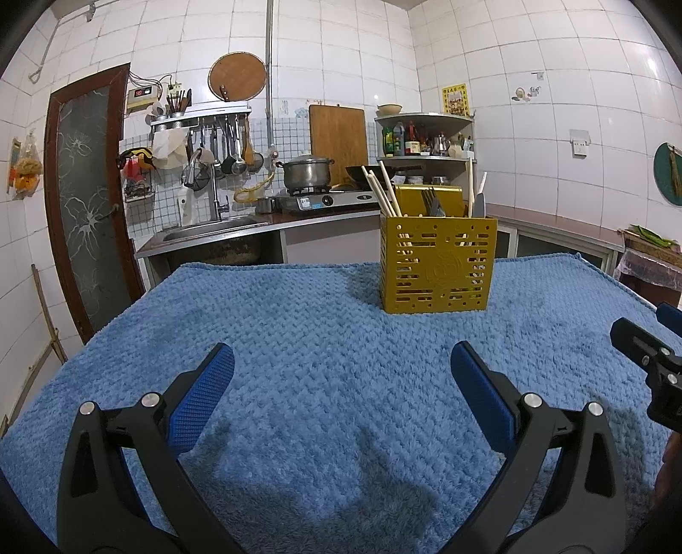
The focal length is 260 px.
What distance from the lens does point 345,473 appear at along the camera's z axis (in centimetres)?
14.0

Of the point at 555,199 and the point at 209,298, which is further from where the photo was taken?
the point at 555,199

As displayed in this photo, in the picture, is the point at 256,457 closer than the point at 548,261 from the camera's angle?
Yes

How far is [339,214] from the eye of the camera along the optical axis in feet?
3.848

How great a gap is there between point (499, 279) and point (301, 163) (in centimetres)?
106.2

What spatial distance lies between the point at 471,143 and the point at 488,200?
43.2cm

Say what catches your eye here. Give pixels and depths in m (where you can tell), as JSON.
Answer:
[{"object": "corner shelf", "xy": [426, 141], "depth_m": 1.711}, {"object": "steel pot", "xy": [308, 171], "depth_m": 1.216}, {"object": "door", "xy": [85, 200]}, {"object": "blue towel", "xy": [299, 341], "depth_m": 0.292}, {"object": "yellow slotted utensil holder", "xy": [438, 264], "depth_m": 0.314}, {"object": "sink", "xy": [213, 230]}]

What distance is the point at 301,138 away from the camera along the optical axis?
1513 millimetres

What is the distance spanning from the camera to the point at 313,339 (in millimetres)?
294

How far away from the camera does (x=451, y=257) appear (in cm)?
31.0

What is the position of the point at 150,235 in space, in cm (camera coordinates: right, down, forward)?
(-110.4, -21.2, 122.8)

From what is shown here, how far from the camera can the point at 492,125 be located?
1414 mm

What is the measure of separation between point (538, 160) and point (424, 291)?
1.615m

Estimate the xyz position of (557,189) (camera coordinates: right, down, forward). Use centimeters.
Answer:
(133.2, -50.7, 114.7)

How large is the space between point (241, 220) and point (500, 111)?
1803mm

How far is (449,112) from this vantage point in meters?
1.682

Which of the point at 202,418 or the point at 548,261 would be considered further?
the point at 548,261

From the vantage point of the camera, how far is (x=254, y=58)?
3.815ft
